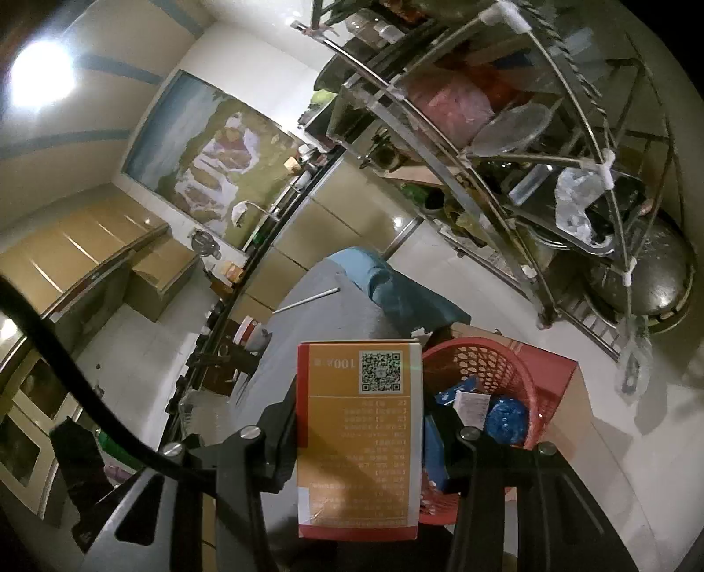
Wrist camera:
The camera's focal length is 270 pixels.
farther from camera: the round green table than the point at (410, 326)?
I can't spot any round green table.

